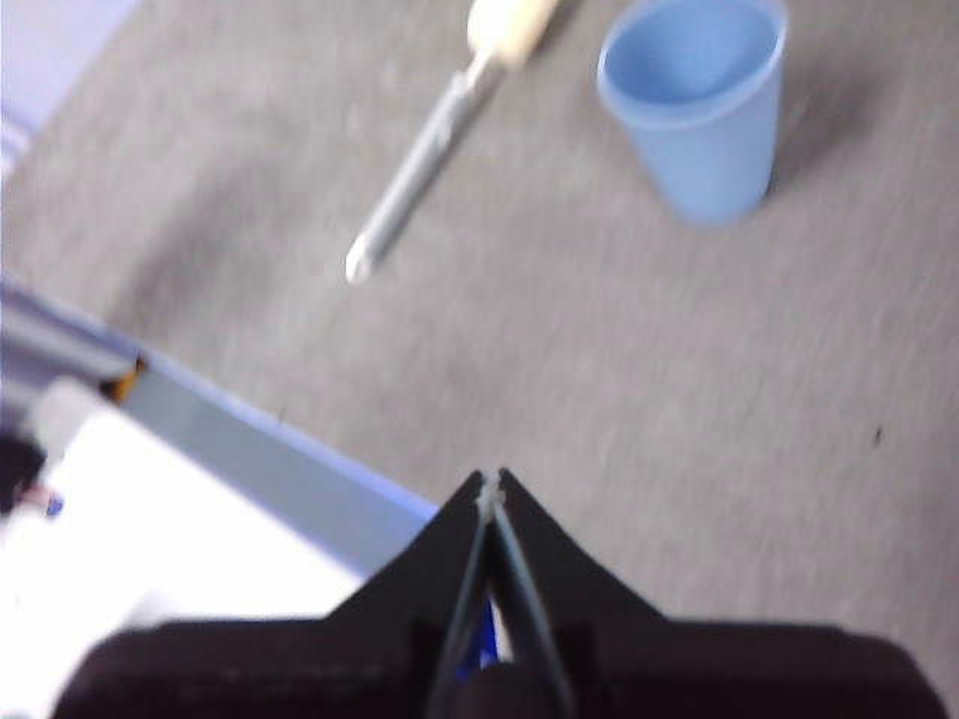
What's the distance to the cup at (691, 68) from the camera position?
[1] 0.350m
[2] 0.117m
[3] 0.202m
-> 1
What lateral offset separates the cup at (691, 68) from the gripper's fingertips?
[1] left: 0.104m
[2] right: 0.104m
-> 2
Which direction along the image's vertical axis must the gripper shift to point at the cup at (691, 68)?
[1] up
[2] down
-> 1
